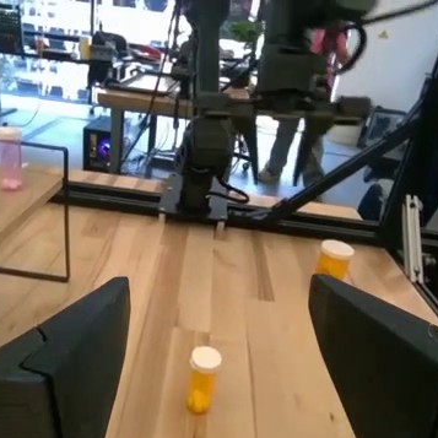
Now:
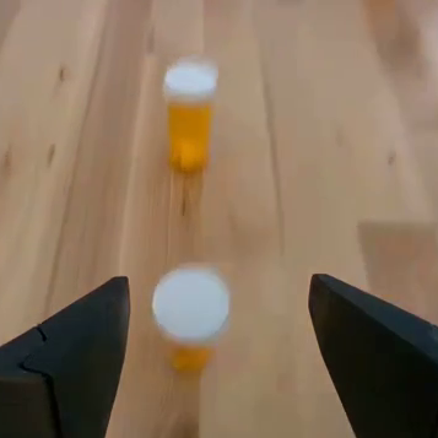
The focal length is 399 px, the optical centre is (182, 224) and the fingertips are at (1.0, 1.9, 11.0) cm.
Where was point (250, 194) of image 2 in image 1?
[238, 434]
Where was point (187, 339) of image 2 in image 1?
out of view
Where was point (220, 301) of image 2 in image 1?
out of view
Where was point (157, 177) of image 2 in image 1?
[178, 415]
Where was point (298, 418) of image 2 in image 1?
out of view
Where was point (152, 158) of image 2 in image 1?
[175, 402]
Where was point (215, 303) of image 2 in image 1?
out of view
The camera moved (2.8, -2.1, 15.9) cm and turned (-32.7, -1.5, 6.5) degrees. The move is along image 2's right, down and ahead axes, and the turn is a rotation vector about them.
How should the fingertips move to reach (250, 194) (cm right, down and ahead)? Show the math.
In image 1: (238, 434)
Lens distortion: small, but the shift is too small to rely on once the turn is undone
Estimated depth ~ 23.5 cm
Right of the camera = (x - centre x) * depth / focal length = (250 - 182) * 23.5 / 399 = 4.0 cm
Down from the camera = (y - centre y) * depth / focal length = (194 - 224) * 23.5 / 399 = -1.8 cm
Offset = (right, down, depth) - fingertips = (4.0, -1.8, 23.5) - (1.0, 1.9, 11.0) = (3.0, -3.7, 12.5) cm
Between the fingers? no
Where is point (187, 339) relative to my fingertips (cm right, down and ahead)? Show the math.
In image 1: out of view, so can't triangulate
Estimated depth ~ 12.9 cm
Right of the camera = (x - centre x) * depth / focal length = (187 - 182) * 12.9 / 399 = 0.2 cm
Down from the camera = (y - centre y) * depth / focal length = (339 - 224) * 12.9 / 399 = 3.7 cm
Offset = (right, down, depth) - fingertips = (0.2, 3.7, 12.9) - (1.0, 1.9, 11.0) = (-0.8, 1.8, 1.9) cm
Between the fingers? no
